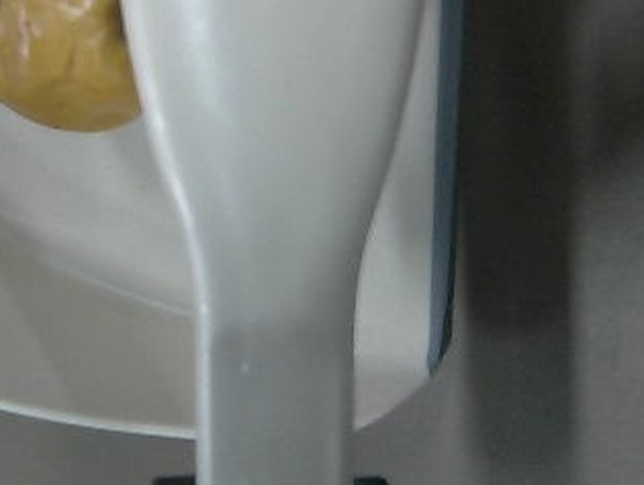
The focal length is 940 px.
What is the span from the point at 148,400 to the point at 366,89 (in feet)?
0.356

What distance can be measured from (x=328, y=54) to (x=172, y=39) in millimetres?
21

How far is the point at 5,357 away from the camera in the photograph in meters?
0.211

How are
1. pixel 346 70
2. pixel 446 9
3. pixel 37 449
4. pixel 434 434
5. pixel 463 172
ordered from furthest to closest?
pixel 37 449, pixel 434 434, pixel 463 172, pixel 446 9, pixel 346 70

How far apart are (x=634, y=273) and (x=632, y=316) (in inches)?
0.40

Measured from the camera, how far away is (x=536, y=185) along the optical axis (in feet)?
0.675

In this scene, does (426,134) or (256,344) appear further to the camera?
(426,134)

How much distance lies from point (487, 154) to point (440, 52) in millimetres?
26

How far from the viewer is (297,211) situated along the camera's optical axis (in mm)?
128

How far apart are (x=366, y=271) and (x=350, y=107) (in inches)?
3.72

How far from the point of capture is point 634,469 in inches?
8.94

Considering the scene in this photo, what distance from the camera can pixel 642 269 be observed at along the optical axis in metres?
0.206

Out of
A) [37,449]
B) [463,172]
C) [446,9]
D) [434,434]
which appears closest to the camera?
[446,9]

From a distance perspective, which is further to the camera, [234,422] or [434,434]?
[434,434]

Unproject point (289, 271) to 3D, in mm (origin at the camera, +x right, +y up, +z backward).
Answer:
(-5, -4, -129)

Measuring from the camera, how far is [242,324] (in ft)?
0.432

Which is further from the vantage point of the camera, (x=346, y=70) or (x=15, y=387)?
(x=15, y=387)

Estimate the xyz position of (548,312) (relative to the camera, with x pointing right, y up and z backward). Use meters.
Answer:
(0.050, -0.015, -0.217)

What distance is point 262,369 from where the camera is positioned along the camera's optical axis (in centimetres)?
13.2

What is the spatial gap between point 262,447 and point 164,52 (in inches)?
2.22

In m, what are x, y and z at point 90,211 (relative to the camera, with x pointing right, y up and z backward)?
(-0.056, 0.007, -0.225)

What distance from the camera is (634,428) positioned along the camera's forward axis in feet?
0.730

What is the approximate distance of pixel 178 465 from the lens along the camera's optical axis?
27.6 cm
